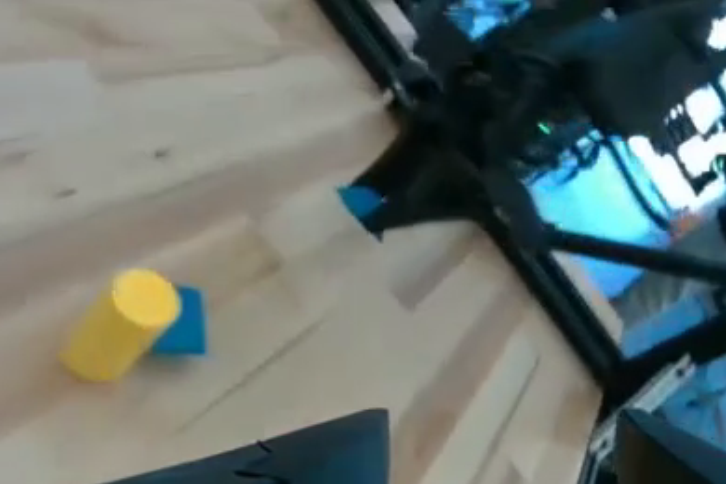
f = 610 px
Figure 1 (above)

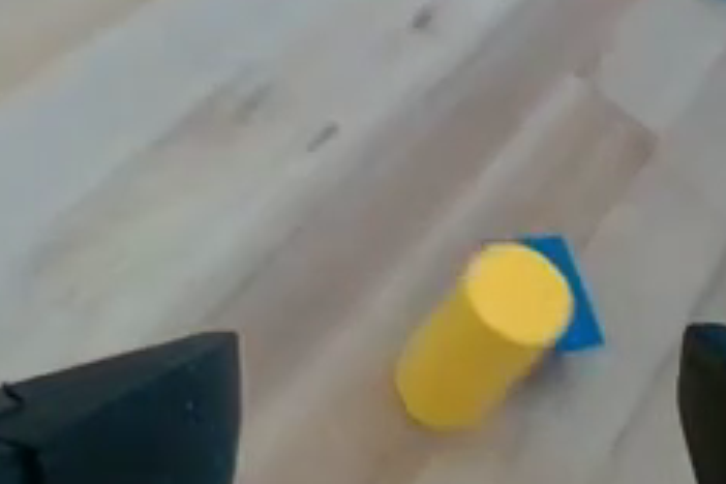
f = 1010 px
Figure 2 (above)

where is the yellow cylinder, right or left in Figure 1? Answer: Left
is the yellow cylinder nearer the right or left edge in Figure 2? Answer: Right
